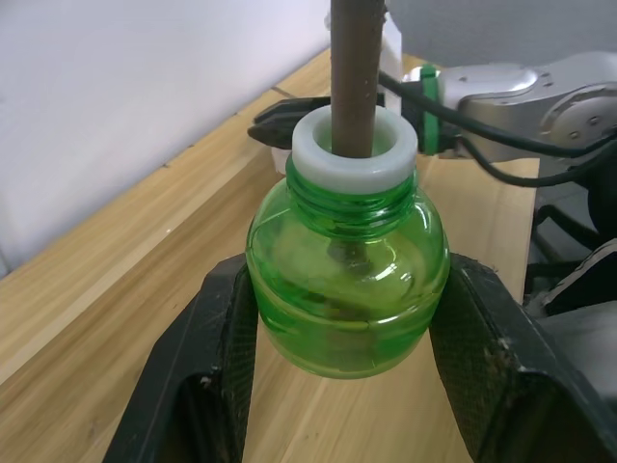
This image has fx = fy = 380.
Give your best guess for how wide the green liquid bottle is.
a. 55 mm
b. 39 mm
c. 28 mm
b.

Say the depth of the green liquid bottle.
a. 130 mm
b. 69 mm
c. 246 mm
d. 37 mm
b.

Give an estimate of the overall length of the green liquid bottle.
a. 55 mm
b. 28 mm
a.

